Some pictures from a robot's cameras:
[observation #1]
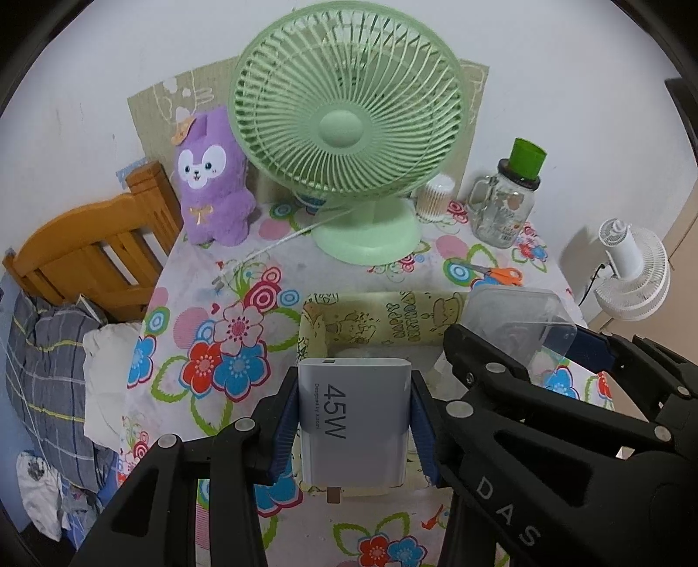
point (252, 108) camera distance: 169 mm
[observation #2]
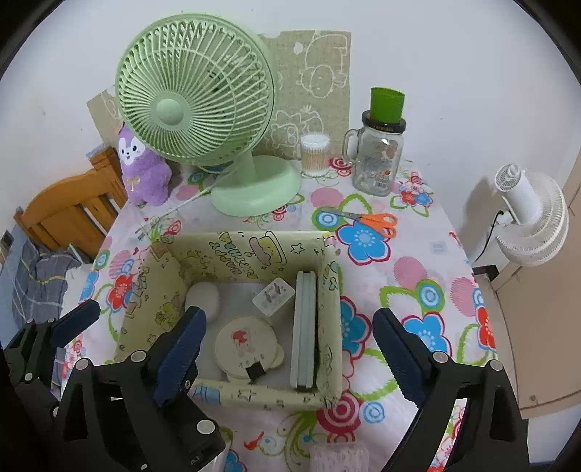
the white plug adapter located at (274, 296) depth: 221 mm
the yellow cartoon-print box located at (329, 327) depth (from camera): 158 mm
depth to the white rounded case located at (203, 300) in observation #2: 255 mm
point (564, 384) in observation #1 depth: 270 mm
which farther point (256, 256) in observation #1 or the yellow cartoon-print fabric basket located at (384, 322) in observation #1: point (256, 256) in observation #1
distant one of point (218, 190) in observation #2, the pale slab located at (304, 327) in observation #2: point (218, 190) in observation #2
